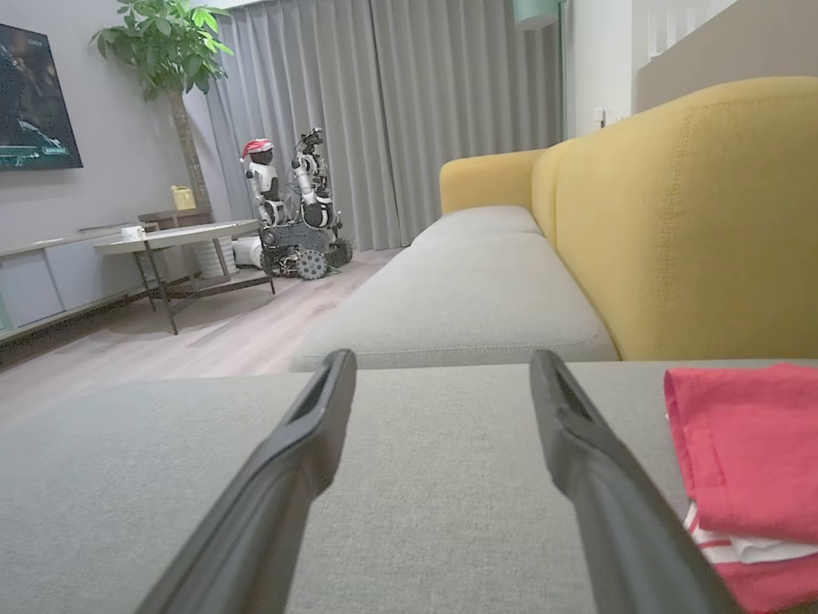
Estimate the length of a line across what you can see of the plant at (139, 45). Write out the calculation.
True span ~ 71.6 cm
Edge pixels: (99, 50), (214, 36)
Span in the image = sqrt((214 - 99)**2 + (50 - 36)**2) = 116 px
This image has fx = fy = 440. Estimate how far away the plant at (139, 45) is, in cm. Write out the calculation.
Depth = focal length * true span / span in the image = 440 * 71.6 / 116 = 271.6 cm
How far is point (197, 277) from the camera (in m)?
3.327
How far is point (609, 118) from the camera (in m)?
2.063
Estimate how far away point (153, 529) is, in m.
0.317
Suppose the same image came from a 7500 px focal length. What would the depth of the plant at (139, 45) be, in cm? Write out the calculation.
Depth = focal length * true span / span in the image = 7500 * 71.6 / 116 = 4629.3 cm
